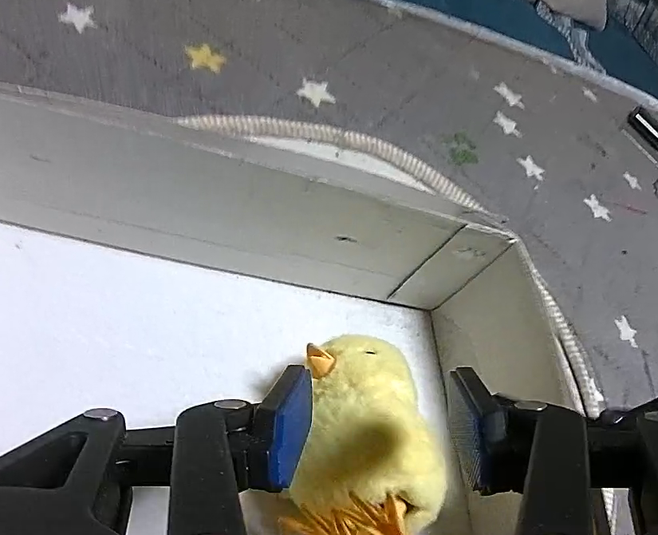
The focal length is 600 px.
How far is the spot at x=611, y=129 from where the picture was taken? (Unit: metres)
0.534 m
Give the depth of the spot at x=340, y=438 relative to the camera. (Unit: metres)
0.180 m
What distance separates the spot at x=260, y=5 from the camera? (Unit: metres)
0.385 m
Not the pixel distance, the real one: how far is the spot at x=636, y=38 from the spot at x=334, y=21? (Unit: metres)
2.007 m
What distance is the spot at x=105, y=374 from the camera at? (Unit: metres)
0.201 m
Which of the spot at x=636, y=38 and the spot at x=110, y=319 is the camera farther from?
the spot at x=636, y=38
How far away does the spot at x=334, y=21 sit from the point where this was shot? (Unit: metres)
0.414 m
